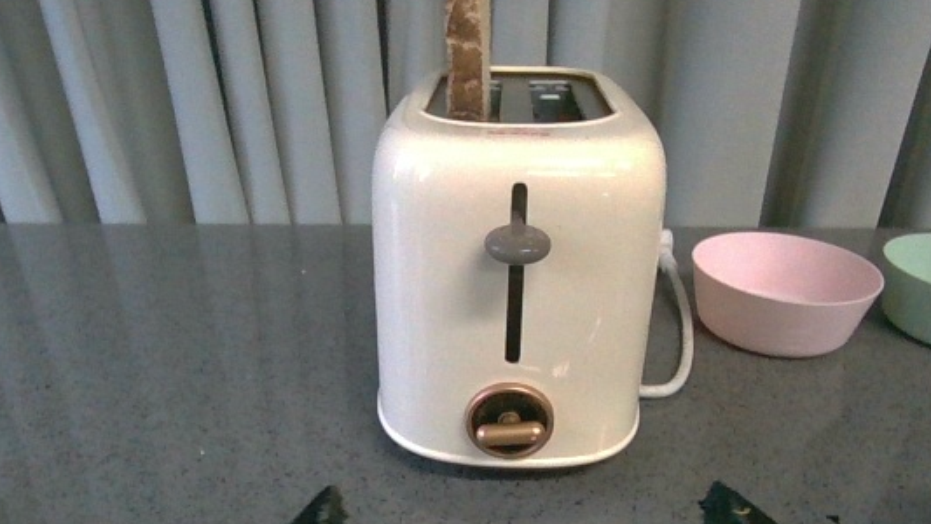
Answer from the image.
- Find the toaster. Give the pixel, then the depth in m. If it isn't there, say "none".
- <517, 268>, 0.274 m
